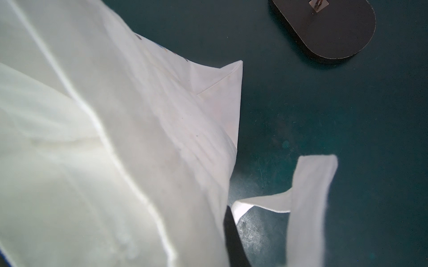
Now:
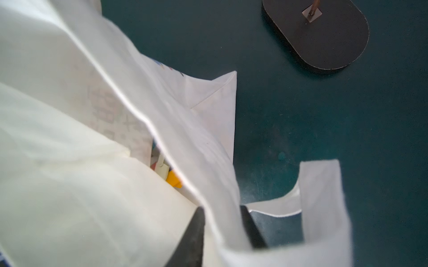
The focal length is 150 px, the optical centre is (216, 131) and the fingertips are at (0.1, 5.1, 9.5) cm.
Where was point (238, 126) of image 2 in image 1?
[243, 115]
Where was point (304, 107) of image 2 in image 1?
[309, 96]
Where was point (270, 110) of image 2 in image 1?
[275, 99]
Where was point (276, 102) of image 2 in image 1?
[281, 92]
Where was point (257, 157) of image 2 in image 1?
[261, 145]
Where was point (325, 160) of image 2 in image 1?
[323, 154]
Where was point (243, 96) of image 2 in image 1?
[248, 85]
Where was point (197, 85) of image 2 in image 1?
[202, 72]
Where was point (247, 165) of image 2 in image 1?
[250, 153]
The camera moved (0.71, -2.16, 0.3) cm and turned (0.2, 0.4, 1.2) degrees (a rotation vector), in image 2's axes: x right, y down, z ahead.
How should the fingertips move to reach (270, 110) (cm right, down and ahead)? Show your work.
Same point in image 1: (275, 99)
Lens distortion: small, but non-square pixels can throw off triangulation
Depth ≈ 29.3 cm
Right of the camera ≈ 10.4 cm
Down from the camera ≈ -3.9 cm
Offset = (right, down, depth) - fingertips = (10.4, -3.9, 29.3) - (0.1, 5.1, 9.5) = (10.3, -9.0, 19.8) cm
Between the fingers? no
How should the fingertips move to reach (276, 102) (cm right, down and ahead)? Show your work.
Same point in image 1: (281, 92)
Lens distortion: small
Without the rotation = (281, 92) rotated by (-0.2, -0.4, -1.2) degrees = (279, 91)
Parallax in y = 91 - 102 = -11 px
Pixels from centre = 91 - 131 = -40 px
Depth = (focal length × move down - pixels from centre × move ahead) / parallax = (150 × (-2.16) - (-40) × 0.3) / (-11) = (-324 - (-12)) / (-11) = -312 / (-11) = 28.4 cm
Right of the camera ≈ 11.3 cm
Down from the camera ≈ -5.0 cm
Offset = (right, down, depth) - fingertips = (11.3, -5.0, 28.4) - (0.1, 5.1, 9.5) = (11.2, -10.1, 18.9) cm
Between the fingers? no
